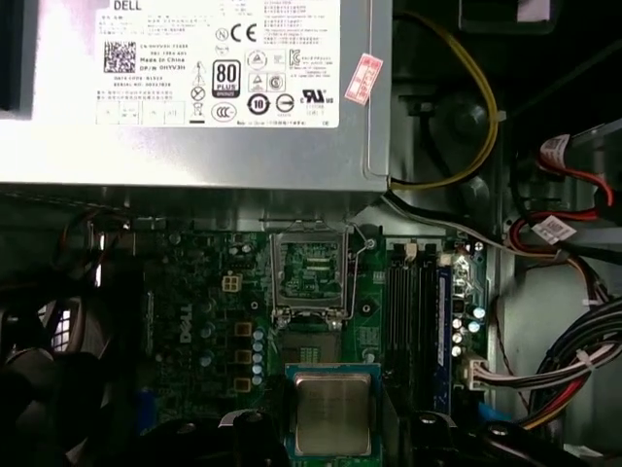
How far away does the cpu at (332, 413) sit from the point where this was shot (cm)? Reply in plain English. The camera is 15.1 cm from the cpu at (332, 413).
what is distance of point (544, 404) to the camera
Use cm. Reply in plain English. I'd say 20.5 cm.
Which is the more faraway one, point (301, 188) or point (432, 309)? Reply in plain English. Point (432, 309) is deeper.
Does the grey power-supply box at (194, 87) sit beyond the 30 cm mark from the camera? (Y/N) N
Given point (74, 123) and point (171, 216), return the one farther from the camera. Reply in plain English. Probably point (171, 216).
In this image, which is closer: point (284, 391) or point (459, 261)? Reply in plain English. point (284, 391)
